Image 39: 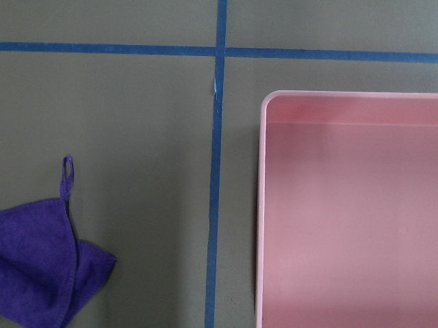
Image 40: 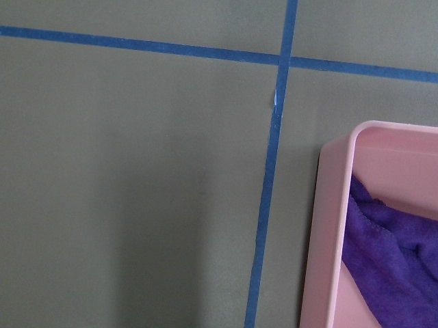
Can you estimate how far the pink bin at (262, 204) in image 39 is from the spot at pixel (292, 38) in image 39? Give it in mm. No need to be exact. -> 200 millimetres.
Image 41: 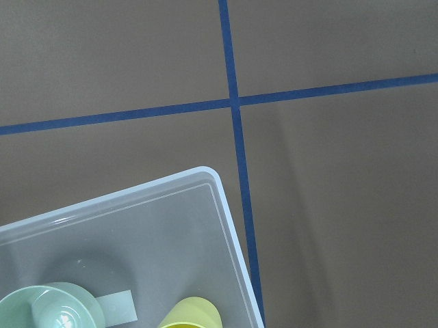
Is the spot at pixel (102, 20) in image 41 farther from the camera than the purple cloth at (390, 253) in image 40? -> Yes.
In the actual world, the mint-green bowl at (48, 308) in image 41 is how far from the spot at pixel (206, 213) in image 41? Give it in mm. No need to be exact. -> 206 millimetres.
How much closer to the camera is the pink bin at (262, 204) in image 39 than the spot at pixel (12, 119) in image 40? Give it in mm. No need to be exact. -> 84 millimetres.
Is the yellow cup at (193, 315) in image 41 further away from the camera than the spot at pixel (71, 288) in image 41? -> No.
